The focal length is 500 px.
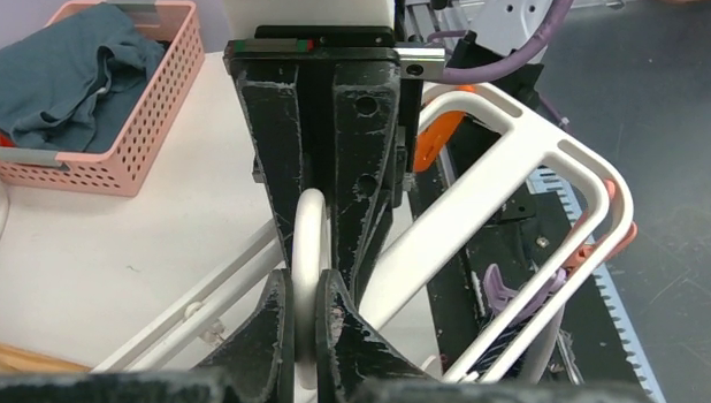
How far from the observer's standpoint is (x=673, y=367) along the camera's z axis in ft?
1.433

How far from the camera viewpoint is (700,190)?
1.786ft

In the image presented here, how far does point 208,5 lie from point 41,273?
0.445 meters

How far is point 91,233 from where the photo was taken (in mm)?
548

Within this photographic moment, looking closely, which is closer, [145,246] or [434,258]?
[434,258]

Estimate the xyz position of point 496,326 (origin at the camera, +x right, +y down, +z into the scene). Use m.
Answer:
(0.065, 0.058, 0.236)

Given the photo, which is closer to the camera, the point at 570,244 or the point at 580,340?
the point at 570,244

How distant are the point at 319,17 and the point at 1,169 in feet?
1.842

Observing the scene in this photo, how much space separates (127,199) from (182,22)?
10.89 inches

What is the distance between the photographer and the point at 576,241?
0.834 ft

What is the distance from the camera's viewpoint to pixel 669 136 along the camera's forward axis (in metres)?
0.592

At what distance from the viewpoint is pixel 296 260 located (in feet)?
0.440

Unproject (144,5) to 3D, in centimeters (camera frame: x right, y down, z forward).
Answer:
(-29.6, -27.5, 67.9)

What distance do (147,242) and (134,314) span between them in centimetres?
8.8

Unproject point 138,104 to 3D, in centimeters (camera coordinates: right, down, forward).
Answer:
(-24.8, -11.1, 55.2)

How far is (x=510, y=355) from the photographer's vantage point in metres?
0.235

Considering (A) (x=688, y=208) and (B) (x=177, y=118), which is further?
(B) (x=177, y=118)

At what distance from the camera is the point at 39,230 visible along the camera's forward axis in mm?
554

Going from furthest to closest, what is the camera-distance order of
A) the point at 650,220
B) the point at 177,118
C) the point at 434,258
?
the point at 177,118 → the point at 650,220 → the point at 434,258

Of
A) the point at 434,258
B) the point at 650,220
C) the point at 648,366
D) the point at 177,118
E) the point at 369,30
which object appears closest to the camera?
the point at 369,30

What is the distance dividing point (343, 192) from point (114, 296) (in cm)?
41.0

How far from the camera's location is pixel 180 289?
1.647ft

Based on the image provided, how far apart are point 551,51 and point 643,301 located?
1.195 ft
